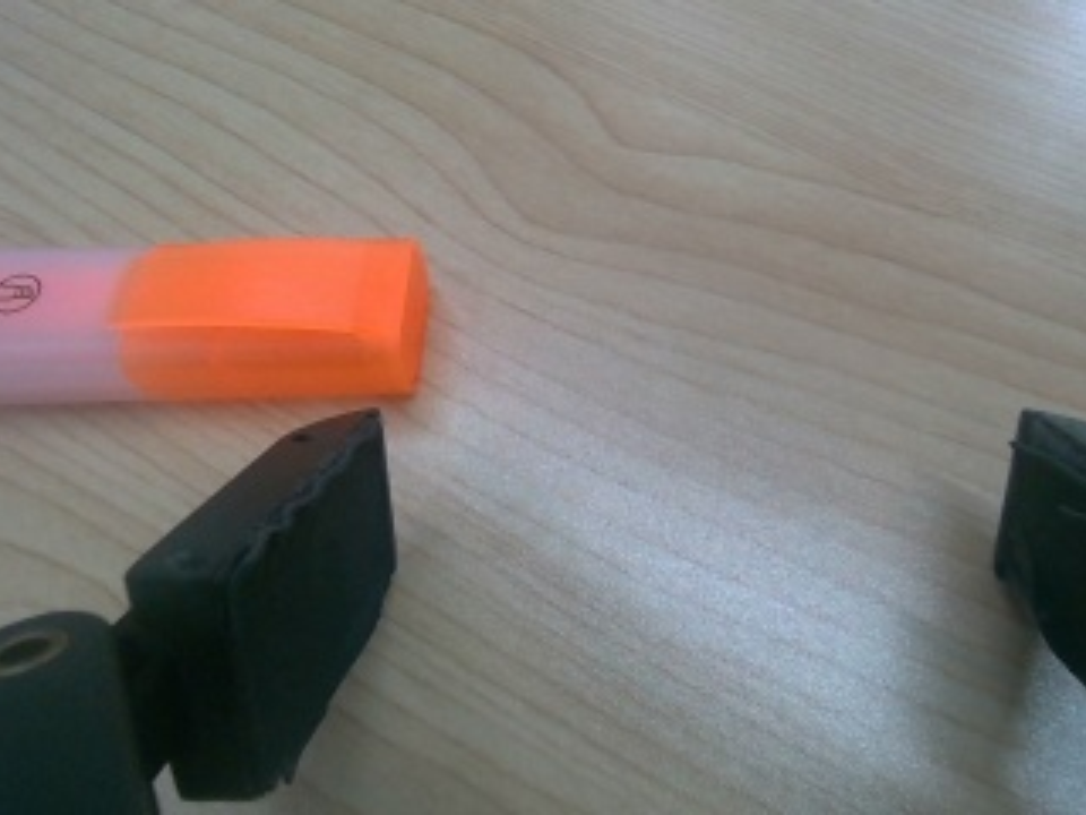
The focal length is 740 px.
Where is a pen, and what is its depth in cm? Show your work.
Pixel: (263, 317)
Edge pixels: (167, 245), (171, 398)
Size in the image = √((171 − 167)² + (398 − 245)²) = 153 px
True size ≈ 2.3 cm
Depth = focal length × true size ÷ size in the image = 740 × 2.3 ÷ 153 = 11.1 cm
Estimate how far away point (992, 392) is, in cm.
11.4
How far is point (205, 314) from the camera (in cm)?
10.3
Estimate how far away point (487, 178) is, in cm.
13.6
